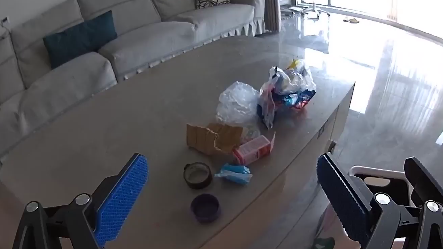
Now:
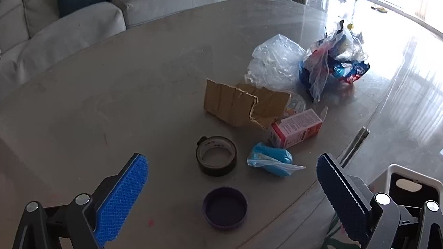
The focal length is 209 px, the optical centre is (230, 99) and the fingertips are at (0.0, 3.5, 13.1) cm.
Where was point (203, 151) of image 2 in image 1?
[188, 174]
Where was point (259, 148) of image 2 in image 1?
[226, 167]
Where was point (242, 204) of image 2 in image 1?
[216, 203]
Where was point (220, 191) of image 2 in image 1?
[201, 197]
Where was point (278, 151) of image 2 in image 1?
[239, 167]
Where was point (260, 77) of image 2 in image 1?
[225, 116]
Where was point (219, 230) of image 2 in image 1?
[203, 223]
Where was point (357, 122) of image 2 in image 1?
[304, 139]
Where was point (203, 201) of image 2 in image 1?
[190, 205]
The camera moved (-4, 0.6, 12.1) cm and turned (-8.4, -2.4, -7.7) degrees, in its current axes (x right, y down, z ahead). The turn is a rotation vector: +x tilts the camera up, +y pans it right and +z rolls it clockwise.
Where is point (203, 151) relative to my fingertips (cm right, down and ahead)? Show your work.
Same point in image 1: (188, 174)
Lens distortion: too large to triangulate
Depth by eye ≈ 25.6 cm
Right of the camera ≈ -3.4 cm
Down from the camera ≈ 6.6 cm
Offset = (right, down, depth) - fingertips = (-3.4, 6.6, 25.6) - (0.0, 3.5, 13.1) = (-3.4, 3.1, 12.5) cm
Would the fingertips close on that exact spot? no
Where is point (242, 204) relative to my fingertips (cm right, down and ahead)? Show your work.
Same point in image 1: (216, 203)
Lens distortion: too large to triangulate
Depth by eye ≈ 19.7 cm
Right of the camera ≈ 1.3 cm
Down from the camera ≈ 10.9 cm
Offset = (right, down, depth) - fingertips = (1.3, 10.9, 19.7) - (0.0, 3.5, 13.1) = (1.3, 7.4, 6.6) cm
Would the fingertips close on that exact spot? no
